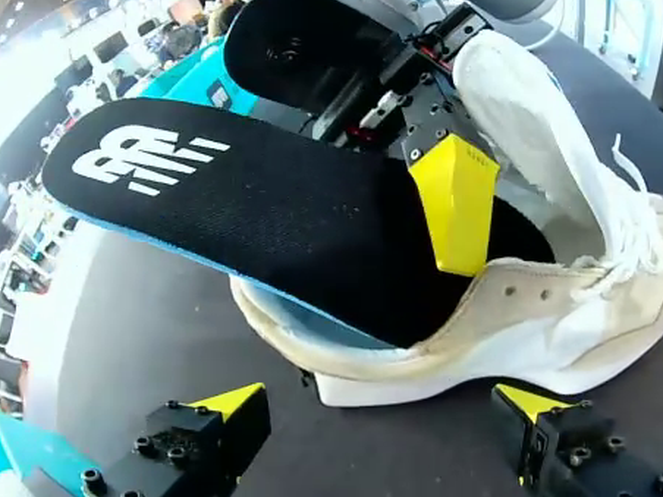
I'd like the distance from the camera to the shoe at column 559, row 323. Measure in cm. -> 10.4 centimeters
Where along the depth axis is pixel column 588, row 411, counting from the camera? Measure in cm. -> 5.4 centimeters
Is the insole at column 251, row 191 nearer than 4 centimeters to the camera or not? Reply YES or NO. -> NO
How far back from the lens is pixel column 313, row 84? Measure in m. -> 0.142 meters
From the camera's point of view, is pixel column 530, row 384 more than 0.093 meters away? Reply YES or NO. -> YES
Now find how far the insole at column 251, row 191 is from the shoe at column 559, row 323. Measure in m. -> 0.129 meters
